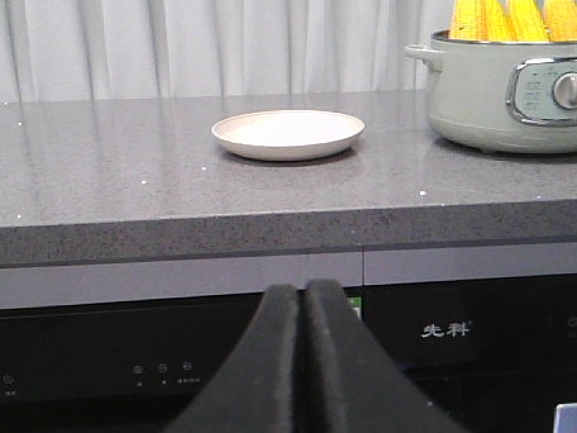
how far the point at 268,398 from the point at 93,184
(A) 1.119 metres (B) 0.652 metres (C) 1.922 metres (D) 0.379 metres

(B) 0.652 metres

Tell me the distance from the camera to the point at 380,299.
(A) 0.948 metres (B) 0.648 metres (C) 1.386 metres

(B) 0.648 metres

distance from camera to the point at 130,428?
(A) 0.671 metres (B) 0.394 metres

(A) 0.671 metres

